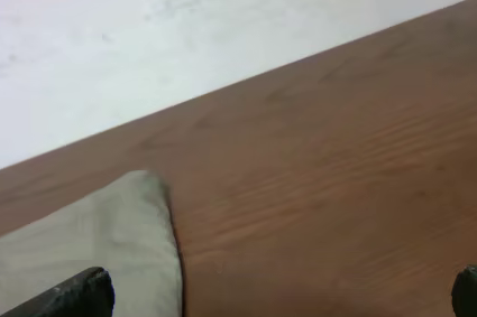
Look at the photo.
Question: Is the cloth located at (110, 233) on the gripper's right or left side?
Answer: left

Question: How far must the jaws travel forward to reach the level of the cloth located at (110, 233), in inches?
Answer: 7.9 in

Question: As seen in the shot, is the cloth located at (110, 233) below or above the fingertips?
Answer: above

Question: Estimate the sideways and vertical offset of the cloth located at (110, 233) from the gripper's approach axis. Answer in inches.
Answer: 6.3 in to the left; 5.5 in down

